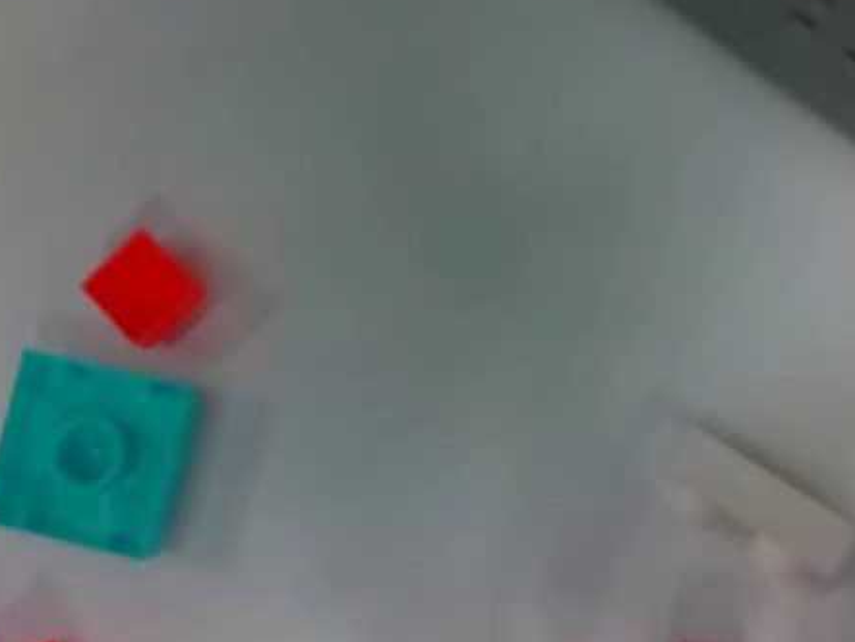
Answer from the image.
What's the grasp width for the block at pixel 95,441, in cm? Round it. I'd put it at 3 centimeters.
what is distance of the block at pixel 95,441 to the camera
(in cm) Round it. The block at pixel 95,441 sits about 21 centimeters away.
